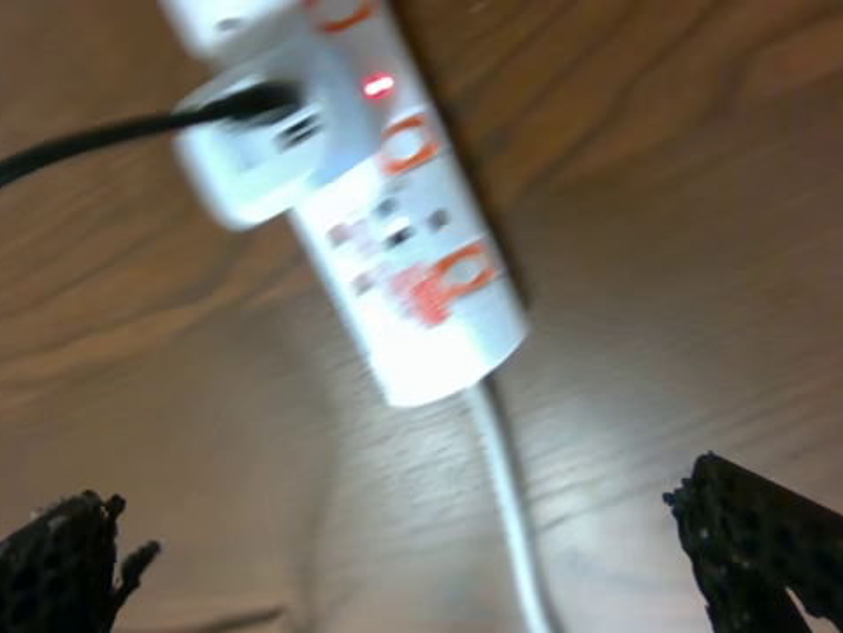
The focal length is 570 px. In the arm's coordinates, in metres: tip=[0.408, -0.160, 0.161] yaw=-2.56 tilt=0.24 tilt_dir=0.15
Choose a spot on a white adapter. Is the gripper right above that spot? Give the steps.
White adapter: at (352, 164)
Spot straight below the gripper: (455, 286)
Gap right in the image ≈ -0.035 m
Gap up in the image ≈ 0.049 m
Image right, in the arm's axes = (cos(yaw), sin(yaw)) = (cos(-2.56), sin(-2.56)) = (-0.836, -0.549)
Image up, in the arm's axes = (-sin(yaw), cos(yaw)) = (0.549, -0.836)
Move = gap right × image right + gap up × image up = -0.035 × (-0.836, -0.549) + 0.049 × (0.549, -0.836) = (0.056, -0.022) m
New position = tip + move = (0.408, -0.160) + (0.056, -0.022) = (0.464, -0.182) m
Length of the move = √(0.056² + (-0.022)²) = 0.060 m
Lined up (within 0.02 m)? 0.060 ≥ 0.02, so no
